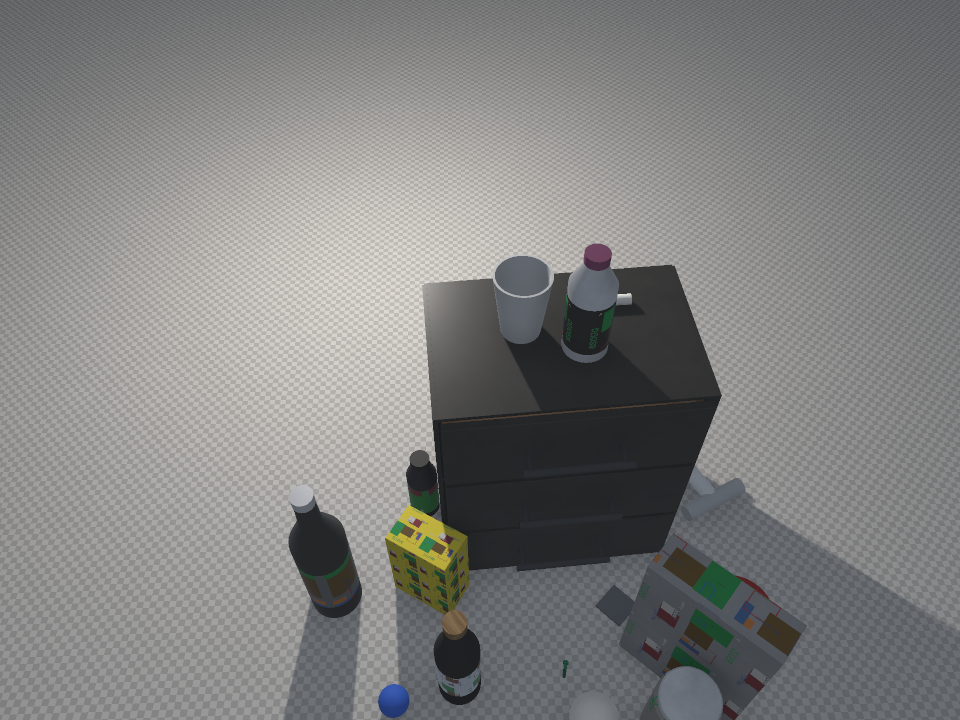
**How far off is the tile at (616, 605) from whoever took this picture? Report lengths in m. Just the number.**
1.19

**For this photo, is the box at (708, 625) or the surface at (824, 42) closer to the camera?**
box at (708, 625)

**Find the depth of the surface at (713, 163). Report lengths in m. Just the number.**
1.87

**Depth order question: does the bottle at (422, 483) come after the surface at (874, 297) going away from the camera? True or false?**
false

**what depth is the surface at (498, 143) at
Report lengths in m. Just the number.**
1.92

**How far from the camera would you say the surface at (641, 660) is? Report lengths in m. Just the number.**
1.13

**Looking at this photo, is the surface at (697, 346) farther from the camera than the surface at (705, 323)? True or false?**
false

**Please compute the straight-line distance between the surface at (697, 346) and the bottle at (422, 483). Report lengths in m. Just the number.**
0.47

